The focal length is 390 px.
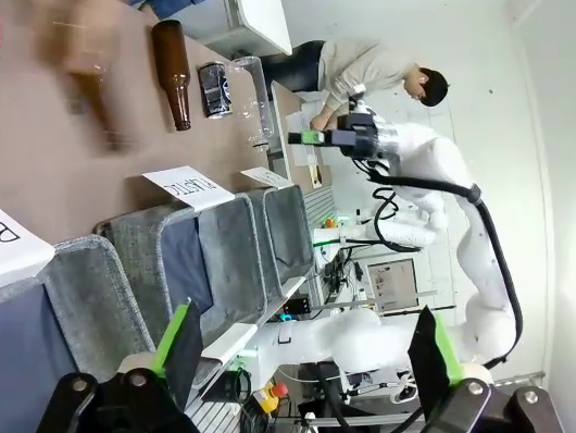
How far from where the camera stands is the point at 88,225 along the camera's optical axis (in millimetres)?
437

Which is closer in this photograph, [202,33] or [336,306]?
[202,33]

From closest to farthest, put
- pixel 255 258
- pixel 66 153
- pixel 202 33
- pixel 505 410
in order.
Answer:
1. pixel 505 410
2. pixel 66 153
3. pixel 255 258
4. pixel 202 33

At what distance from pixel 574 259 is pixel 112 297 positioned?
3.406 m

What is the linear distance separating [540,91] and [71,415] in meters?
3.692

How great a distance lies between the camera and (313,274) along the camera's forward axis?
2.128 m

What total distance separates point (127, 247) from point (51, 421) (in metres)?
0.376

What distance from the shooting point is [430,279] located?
3462mm

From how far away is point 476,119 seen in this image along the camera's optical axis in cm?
314.6

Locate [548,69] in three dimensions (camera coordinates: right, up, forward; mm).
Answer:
(2112, 1194, 2555)

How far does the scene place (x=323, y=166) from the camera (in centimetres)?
283.0

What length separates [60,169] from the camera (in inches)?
15.85

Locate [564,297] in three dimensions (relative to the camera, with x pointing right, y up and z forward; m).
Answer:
(2.464, -0.709, 2.857)

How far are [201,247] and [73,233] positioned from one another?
0.940 feet

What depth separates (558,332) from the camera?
298.5 centimetres

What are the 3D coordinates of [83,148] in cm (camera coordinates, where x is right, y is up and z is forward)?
(-25.4, 8.5, 44.1)

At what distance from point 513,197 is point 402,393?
7.138 ft

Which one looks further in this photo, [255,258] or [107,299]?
[255,258]

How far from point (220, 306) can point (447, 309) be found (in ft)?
10.719

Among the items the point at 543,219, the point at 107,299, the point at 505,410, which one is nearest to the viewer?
the point at 505,410

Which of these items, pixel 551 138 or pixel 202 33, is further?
pixel 551 138

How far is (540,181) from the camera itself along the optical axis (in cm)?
304.5

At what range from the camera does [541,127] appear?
9.668ft
